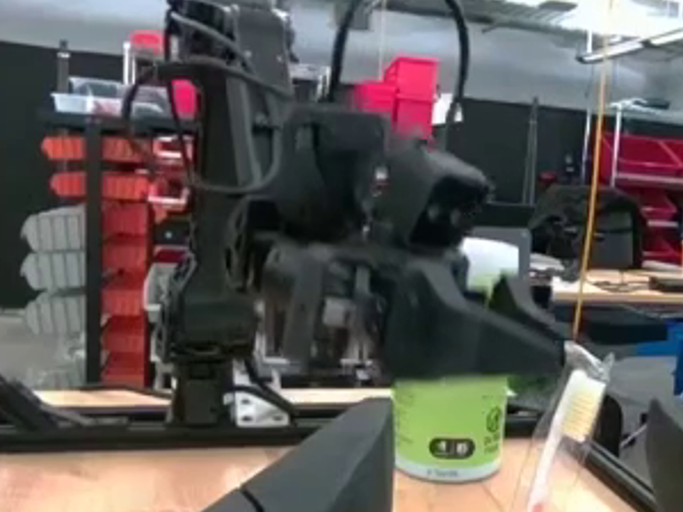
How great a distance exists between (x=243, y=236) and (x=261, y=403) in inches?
12.97

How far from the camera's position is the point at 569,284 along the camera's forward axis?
2.451 m

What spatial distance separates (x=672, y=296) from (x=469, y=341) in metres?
2.386

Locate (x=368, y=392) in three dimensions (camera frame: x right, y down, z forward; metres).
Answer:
(0.035, 0.164, 0.885)

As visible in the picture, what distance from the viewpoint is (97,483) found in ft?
2.078

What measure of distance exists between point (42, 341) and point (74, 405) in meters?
2.525

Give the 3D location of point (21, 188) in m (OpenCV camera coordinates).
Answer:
(-1.624, -0.339, 4.089)

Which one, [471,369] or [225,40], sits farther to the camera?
[225,40]

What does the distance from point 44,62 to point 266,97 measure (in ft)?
12.759

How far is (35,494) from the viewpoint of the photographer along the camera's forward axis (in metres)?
0.608

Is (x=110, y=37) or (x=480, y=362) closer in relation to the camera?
(x=480, y=362)

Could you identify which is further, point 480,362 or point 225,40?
point 225,40

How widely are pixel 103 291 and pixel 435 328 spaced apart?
2.582 m

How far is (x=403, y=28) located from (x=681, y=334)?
2894mm

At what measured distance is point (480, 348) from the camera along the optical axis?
324 mm

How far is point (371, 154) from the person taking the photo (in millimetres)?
422

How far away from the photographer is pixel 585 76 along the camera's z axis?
534.7cm

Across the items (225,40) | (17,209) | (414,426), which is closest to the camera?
(225,40)

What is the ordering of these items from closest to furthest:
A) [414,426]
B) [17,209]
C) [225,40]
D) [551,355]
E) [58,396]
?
[551,355] → [225,40] → [414,426] → [58,396] → [17,209]

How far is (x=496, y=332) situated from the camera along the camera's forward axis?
321 millimetres

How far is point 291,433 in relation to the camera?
0.723 m

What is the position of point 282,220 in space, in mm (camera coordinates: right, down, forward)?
(-33, -20, 442)

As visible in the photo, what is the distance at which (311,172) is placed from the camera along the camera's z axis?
0.421 metres
